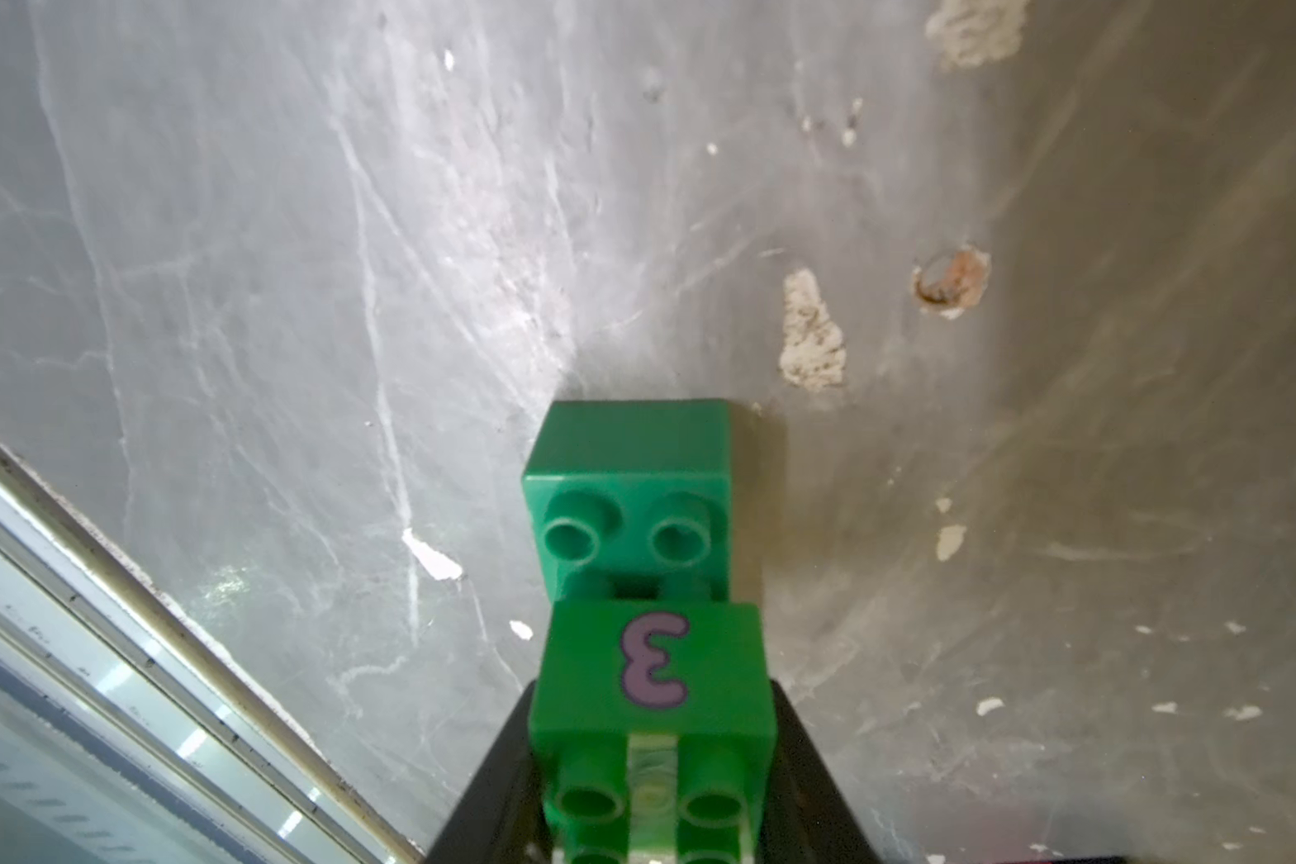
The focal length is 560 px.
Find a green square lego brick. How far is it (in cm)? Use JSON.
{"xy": [638, 501], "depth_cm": 8.3}
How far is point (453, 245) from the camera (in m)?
0.087
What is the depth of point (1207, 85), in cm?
6.9
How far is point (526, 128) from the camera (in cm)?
7.8
